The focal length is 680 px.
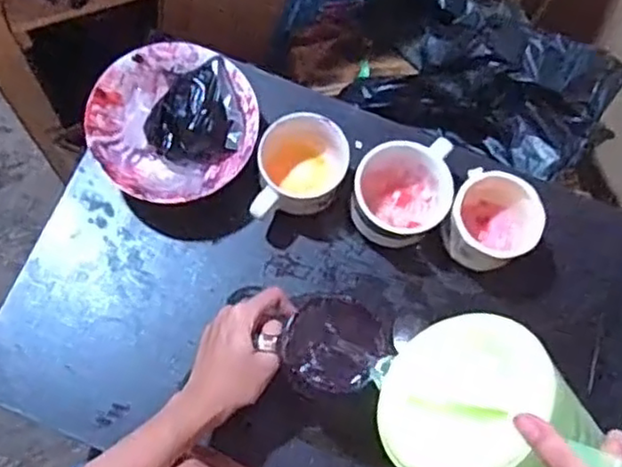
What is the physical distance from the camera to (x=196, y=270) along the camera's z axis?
639 mm

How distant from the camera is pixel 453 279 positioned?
661 millimetres

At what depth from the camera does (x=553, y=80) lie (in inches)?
28.43

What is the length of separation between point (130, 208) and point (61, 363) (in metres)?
0.156

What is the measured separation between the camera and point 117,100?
2.089ft

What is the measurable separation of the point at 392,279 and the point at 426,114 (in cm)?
25.2

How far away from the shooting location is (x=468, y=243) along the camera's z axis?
60.7 cm

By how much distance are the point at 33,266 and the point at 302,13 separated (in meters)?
0.410

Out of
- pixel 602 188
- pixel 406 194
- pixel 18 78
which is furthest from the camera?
pixel 602 188

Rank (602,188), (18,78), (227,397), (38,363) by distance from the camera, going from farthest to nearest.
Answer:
(602,188) → (18,78) → (38,363) → (227,397)

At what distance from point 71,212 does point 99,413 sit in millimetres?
189

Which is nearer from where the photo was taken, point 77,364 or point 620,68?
point 77,364

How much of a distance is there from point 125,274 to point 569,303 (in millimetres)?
418

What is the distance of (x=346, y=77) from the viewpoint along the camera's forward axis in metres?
0.803

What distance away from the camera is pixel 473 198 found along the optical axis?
65.6 cm

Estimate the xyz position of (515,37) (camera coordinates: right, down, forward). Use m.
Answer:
(0.207, -0.198, 0.697)

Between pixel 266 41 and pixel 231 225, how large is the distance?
0.258 metres

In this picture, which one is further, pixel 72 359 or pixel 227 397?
pixel 72 359

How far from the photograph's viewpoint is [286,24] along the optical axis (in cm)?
78.6

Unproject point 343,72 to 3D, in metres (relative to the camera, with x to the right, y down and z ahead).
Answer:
(0.038, -0.191, 0.808)

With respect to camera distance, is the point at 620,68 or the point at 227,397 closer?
the point at 227,397

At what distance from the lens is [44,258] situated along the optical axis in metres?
0.625

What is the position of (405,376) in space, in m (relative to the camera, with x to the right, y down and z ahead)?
(0.059, 0.090, 0.431)
